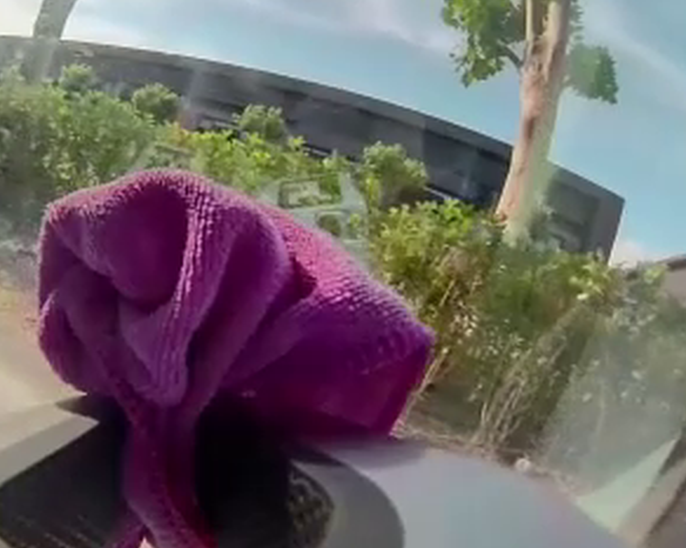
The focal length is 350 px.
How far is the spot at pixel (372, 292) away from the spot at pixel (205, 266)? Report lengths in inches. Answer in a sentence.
They're about 1.6 inches apart.
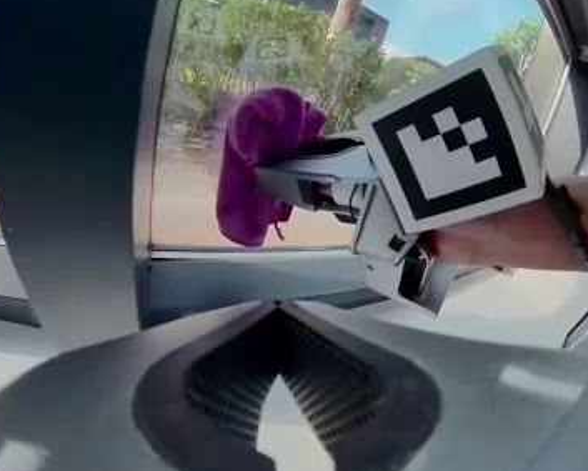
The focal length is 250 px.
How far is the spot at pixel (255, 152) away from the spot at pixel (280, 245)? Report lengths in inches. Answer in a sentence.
They're about 8.0 inches apart.
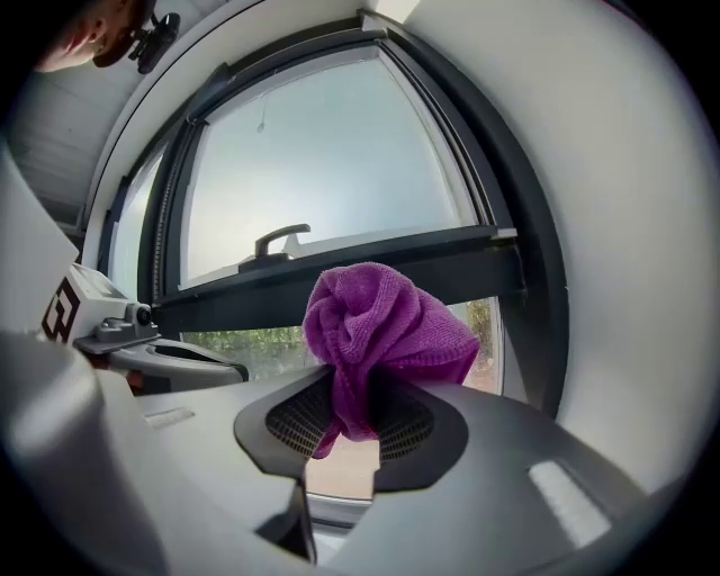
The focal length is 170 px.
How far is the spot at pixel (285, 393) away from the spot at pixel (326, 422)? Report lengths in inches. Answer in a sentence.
They're about 1.9 inches apart.
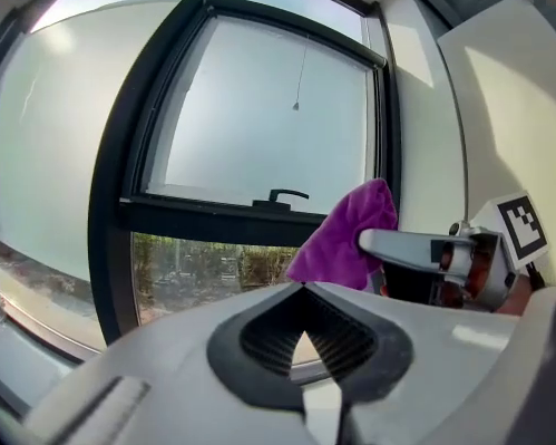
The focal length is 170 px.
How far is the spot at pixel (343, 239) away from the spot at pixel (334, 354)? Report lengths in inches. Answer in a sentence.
They're about 3.9 inches apart.
